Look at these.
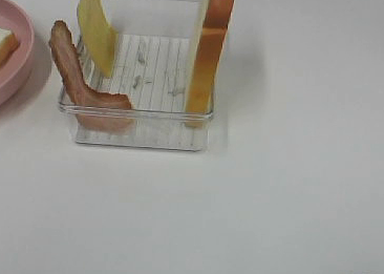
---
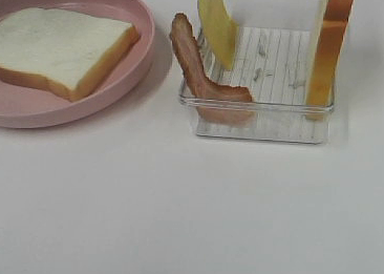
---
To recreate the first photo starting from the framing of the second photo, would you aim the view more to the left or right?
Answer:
Right
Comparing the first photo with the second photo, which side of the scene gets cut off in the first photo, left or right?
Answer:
Left
